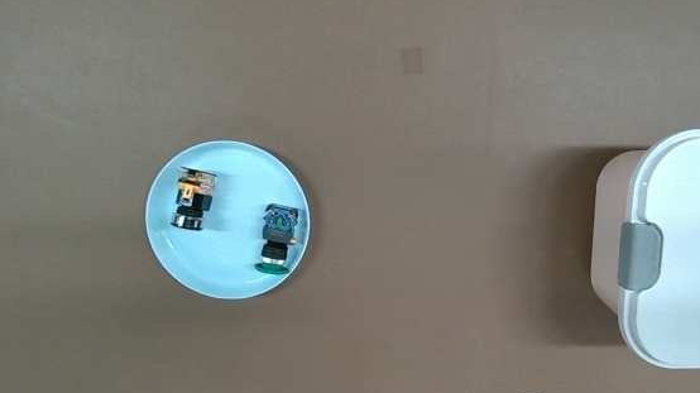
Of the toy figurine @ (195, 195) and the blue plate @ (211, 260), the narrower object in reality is the toy figurine.
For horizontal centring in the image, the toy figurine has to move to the right.
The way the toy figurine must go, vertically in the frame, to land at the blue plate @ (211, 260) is down.
